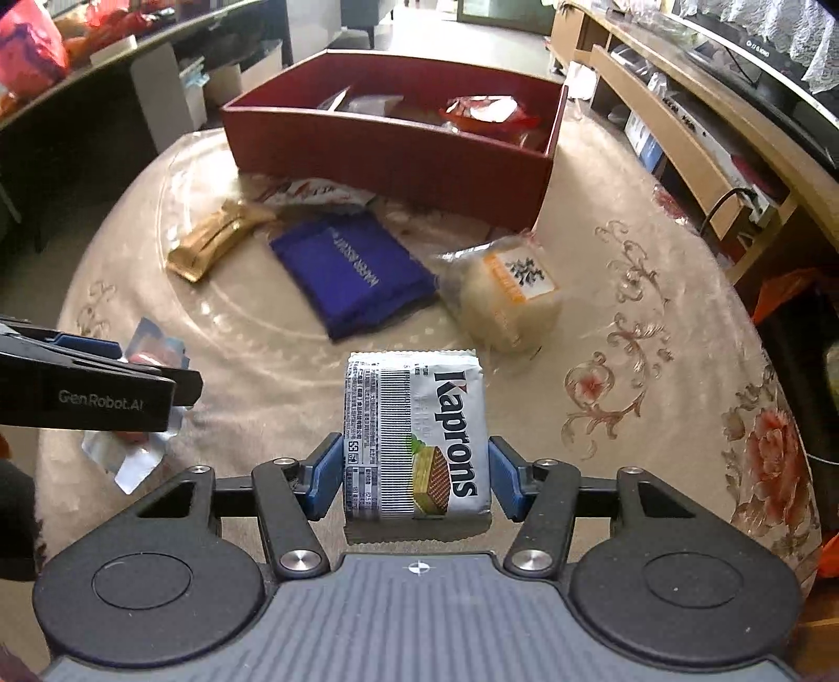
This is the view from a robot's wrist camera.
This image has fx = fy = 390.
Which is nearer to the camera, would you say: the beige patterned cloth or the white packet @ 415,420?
The white packet
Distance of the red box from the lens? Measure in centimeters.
About 24.4 cm
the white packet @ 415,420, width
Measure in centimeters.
About 4.6 cm
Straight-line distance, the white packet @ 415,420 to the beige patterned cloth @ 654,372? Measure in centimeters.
About 17.5 cm
